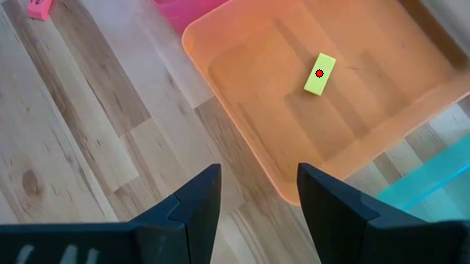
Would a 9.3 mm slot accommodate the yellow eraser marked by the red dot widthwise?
No.

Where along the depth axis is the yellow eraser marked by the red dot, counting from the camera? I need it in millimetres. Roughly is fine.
263 mm.

